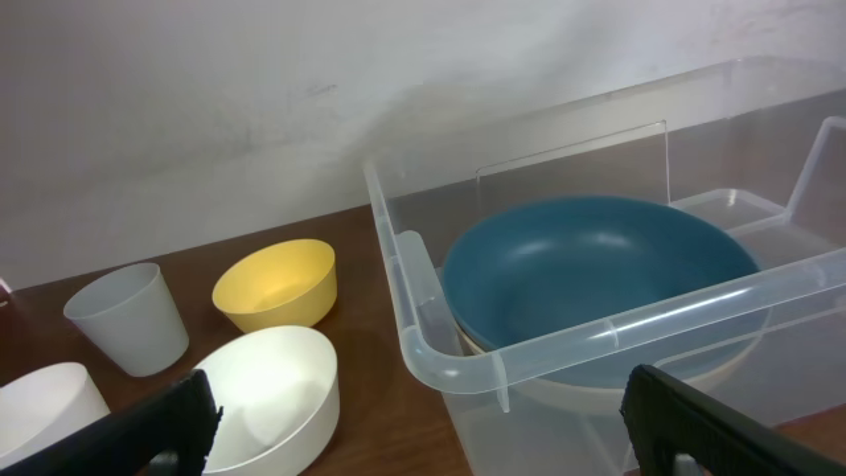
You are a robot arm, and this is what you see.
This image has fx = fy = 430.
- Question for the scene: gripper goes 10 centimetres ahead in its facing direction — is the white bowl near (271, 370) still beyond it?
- yep
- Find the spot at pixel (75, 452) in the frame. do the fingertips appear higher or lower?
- higher
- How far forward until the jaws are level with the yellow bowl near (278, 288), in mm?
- 307 millimetres
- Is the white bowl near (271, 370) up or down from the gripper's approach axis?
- down
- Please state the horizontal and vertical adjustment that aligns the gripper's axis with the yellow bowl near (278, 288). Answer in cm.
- left: 15.3 centimetres, down: 17.1 centimetres
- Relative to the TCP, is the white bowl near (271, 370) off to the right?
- nope
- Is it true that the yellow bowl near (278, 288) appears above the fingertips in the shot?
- yep
